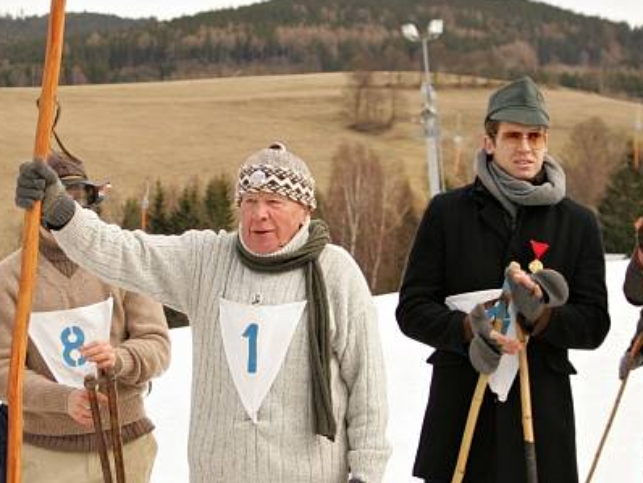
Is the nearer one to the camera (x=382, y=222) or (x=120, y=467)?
(x=120, y=467)

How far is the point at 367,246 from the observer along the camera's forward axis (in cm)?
4005

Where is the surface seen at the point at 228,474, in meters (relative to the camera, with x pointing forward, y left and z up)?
(3.04, 0.26, -0.66)

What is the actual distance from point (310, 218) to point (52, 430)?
1.17 metres

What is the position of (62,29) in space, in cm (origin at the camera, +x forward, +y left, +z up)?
(278, 66, 54)

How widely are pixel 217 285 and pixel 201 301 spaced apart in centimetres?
7

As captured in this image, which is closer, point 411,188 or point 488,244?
point 488,244

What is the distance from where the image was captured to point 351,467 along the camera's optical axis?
3.06 metres

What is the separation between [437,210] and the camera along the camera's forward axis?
3.52m

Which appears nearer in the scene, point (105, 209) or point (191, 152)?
point (105, 209)

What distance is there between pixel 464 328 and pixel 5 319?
4.94ft

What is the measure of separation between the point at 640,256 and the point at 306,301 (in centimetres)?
102

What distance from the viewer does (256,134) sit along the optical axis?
59481 millimetres

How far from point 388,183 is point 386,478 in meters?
39.2

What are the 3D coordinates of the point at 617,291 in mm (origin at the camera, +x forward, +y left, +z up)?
(13090, -3572, -605)

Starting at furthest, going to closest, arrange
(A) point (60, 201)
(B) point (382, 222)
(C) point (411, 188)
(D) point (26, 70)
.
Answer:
(D) point (26, 70), (C) point (411, 188), (B) point (382, 222), (A) point (60, 201)

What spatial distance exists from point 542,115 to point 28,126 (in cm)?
5566

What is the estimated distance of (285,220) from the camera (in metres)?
3.09

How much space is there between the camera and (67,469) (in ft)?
11.8

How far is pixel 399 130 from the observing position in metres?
60.8

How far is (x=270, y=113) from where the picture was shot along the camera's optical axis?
216 feet

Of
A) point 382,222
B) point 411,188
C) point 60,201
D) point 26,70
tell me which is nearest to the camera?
point 60,201

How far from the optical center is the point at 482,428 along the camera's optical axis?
346 cm
